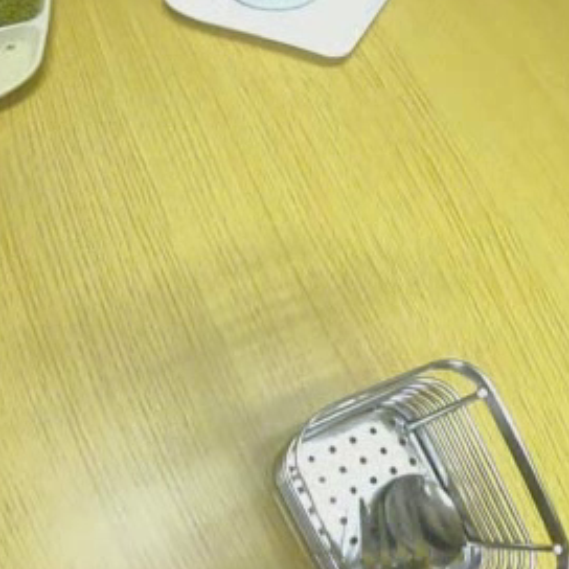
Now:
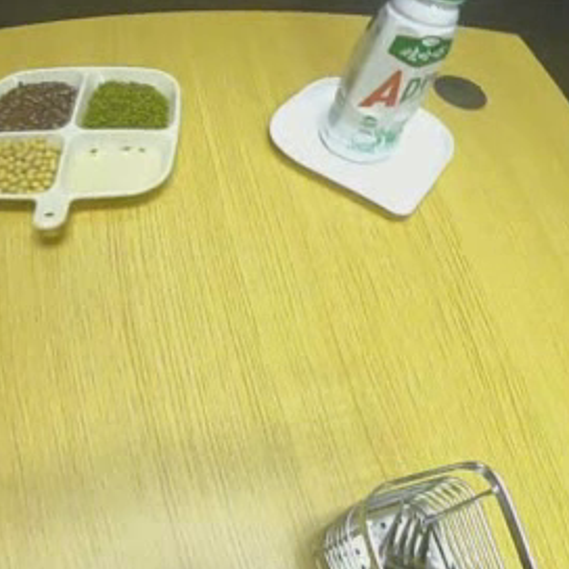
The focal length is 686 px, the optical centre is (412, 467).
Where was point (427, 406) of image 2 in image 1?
[394, 281]
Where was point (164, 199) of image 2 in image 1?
[39, 93]
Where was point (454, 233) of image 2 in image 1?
[408, 70]
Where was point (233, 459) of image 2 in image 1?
[155, 383]
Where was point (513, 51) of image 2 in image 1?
out of view
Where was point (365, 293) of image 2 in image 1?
[297, 153]
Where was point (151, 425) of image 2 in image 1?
[51, 359]
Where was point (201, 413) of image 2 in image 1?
[109, 332]
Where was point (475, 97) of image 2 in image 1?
out of view
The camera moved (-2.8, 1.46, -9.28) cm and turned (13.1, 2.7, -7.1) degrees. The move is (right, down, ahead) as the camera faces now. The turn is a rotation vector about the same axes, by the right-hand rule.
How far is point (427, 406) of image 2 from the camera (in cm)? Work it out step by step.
Same point in image 1: (394, 281)
Lens distortion: too large to triangulate
Depth by eye: about 46.5 cm
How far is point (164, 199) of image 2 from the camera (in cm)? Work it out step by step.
Same point in image 1: (39, 93)
Lens distortion: too large to triangulate
Depth by eye: about 44.0 cm
